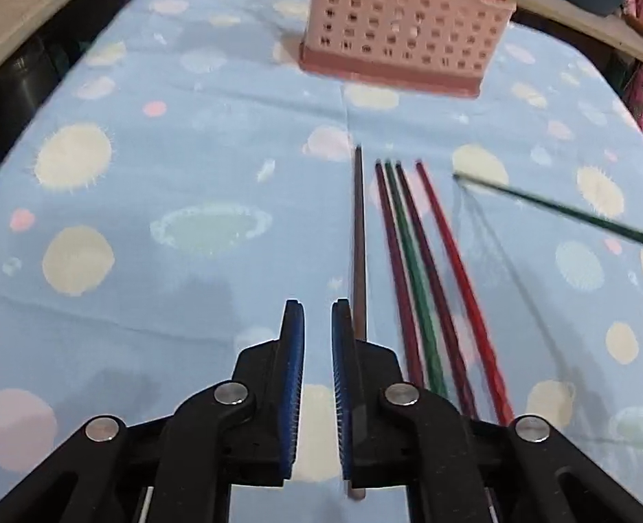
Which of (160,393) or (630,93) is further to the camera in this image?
(630,93)

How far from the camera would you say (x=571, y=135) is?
37.6 centimetres

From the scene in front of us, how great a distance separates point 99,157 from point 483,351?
0.937 feet

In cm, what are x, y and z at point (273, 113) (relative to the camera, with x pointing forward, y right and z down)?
(31.7, -3.8, -11.6)

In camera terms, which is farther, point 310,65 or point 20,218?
point 310,65

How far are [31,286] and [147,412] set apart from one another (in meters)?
0.104

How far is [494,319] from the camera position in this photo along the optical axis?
0.249 m

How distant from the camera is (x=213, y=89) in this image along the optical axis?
0.323 meters

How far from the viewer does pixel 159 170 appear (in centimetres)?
26.9

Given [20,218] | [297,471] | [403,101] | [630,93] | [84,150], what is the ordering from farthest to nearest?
[630,93]
[403,101]
[84,150]
[20,218]
[297,471]

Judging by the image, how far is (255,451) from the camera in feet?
0.238

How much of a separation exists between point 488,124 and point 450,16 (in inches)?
4.17

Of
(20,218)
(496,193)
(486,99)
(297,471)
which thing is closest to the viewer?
(297,471)

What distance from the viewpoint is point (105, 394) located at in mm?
188

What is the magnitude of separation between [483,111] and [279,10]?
0.258 m

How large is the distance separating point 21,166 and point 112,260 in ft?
0.396

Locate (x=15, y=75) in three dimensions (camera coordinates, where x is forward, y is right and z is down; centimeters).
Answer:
(40.3, -40.2, -22.5)

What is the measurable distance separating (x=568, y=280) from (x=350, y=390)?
0.842 feet

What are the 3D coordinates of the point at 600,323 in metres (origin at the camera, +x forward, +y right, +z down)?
(0.258, 0.202, 0.052)

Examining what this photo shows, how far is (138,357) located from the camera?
0.203 meters

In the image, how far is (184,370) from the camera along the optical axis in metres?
0.204

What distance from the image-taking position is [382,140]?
0.319m
